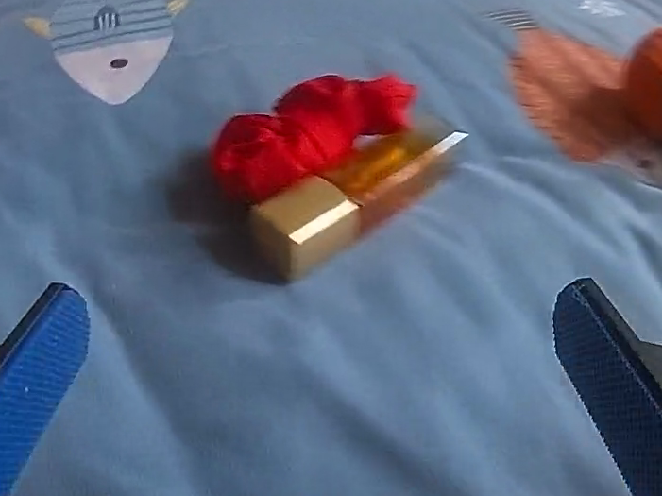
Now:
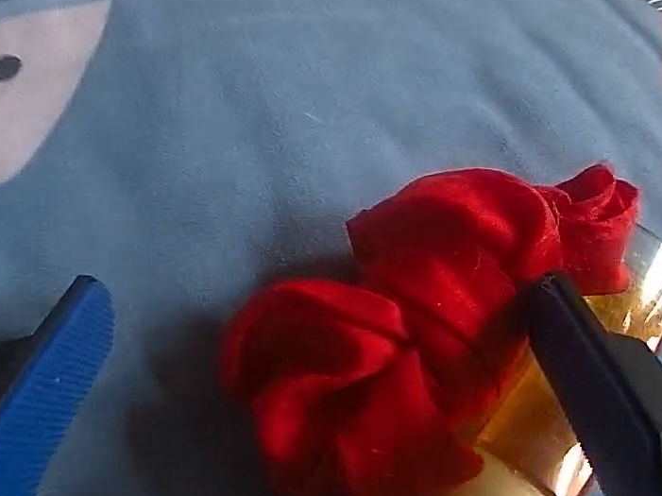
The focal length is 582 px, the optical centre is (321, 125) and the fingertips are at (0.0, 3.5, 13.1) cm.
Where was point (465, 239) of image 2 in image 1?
[314, 102]
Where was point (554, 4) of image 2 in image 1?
[428, 28]
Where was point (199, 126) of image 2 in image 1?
[216, 82]
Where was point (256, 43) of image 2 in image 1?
[246, 53]
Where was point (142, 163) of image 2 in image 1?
[187, 97]
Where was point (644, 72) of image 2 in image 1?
[486, 59]
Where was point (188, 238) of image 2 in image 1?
[205, 123]
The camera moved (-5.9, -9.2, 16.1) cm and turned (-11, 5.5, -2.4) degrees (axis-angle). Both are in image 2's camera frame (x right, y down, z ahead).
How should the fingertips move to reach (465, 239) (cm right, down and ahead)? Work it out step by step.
In image 1: (314, 102)
Lens distortion: small
With the camera's turn undone = (314, 102) rotated by (11, -5.5, 2.4) degrees = (260, -14)
Parallax in y = -14 - 239 = -253 px
Pixels from centre = -14 - 125 = -139 px
Depth = (focal length * move down - pixels from centre * move ahead) / parallax = (582 * (-9.2) - (-139) * 16.1) / (-253) = (-5354.4 - (-2237.9)) / (-253) = -3116.5 / (-253) = 12.3 cm
Right of the camera ~ 3.2 cm
Down from the camera ~ 2.5 cm
From the fingertips = (right, down, depth) - fingertips = (3.2, 2.5, 12.3) - (0.0, 3.5, 13.1) = (3.2, -1.0, -0.8) cm
Would closing now pinch that exact spot? maybe
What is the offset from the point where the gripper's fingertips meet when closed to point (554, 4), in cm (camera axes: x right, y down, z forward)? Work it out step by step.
In image 1: (428, 28)
Lens distortion: too large to triangulate
Estimated depth ~ 24.1 cm
Right of the camera ~ 10.4 cm
Down from the camera ~ -5.4 cm
From the fingertips = (right, down, depth) - fingertips = (10.4, -5.4, 24.1) - (0.0, 3.5, 13.1) = (10.4, -8.9, 11.0) cm
Would closing now pinch that exact spot? no
